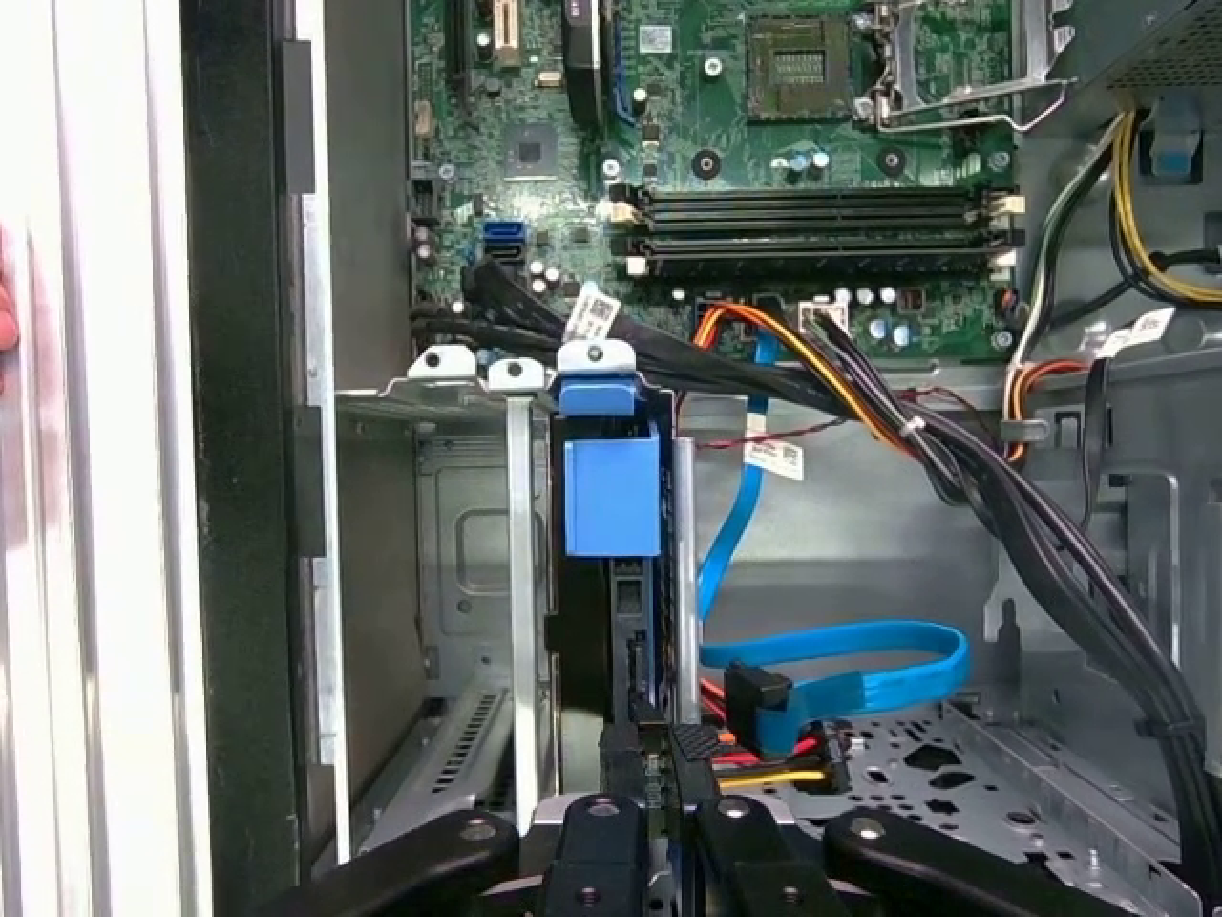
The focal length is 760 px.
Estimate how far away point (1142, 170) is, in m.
0.31
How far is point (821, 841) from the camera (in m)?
0.11
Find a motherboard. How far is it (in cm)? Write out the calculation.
Position in the image: (676, 153)
Opposite edges: (411, 180), (1014, 180)
Size in the image = 1014 - 411 = 603 px
True size ≈ 24.4 cm
Distance from the camera = focal length * true size / size in the image = 760 * 24.4 / 603 = 30.8 cm
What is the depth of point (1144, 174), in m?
0.31
